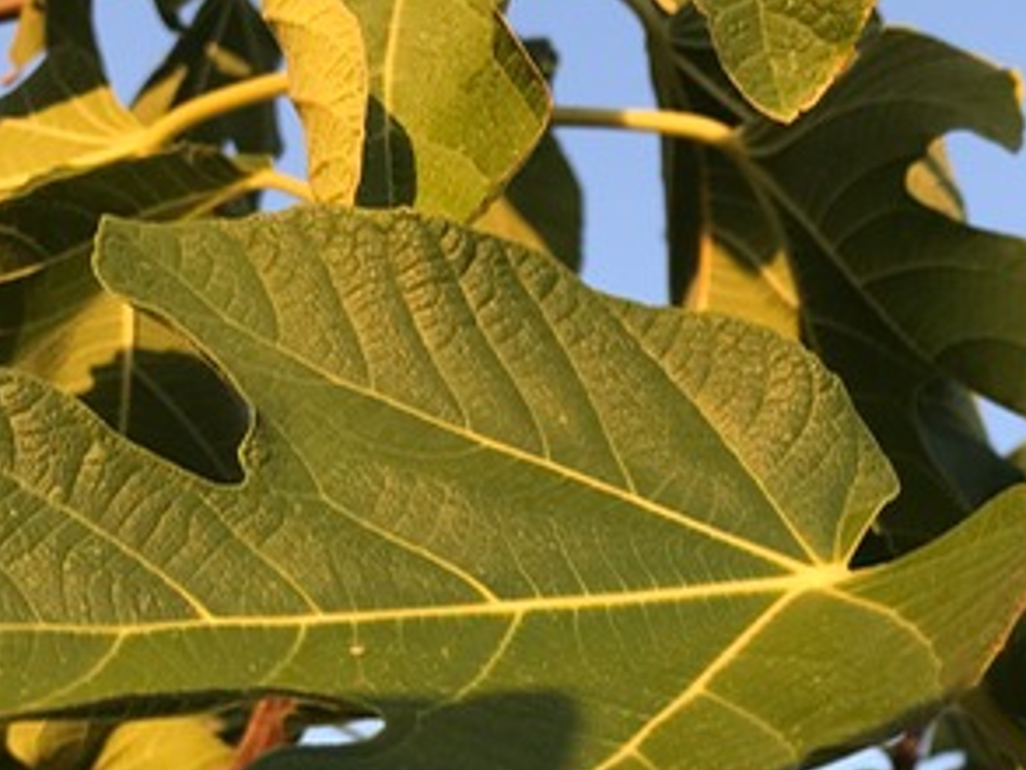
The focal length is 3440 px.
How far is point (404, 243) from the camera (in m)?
0.586
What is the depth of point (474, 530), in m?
0.578
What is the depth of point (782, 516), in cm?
60.2
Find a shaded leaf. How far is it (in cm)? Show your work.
Location: (877, 250)
Opposite edges: (695, 19), (1003, 477)
Apparent size = sqrt((1003 - 695)**2 + (477 - 19)**2) = 552 px
Real size ~ 13.5 cm
Depth = focal length * real size / apparent size = 3440 * 13.5 / 552 = 84.1 cm
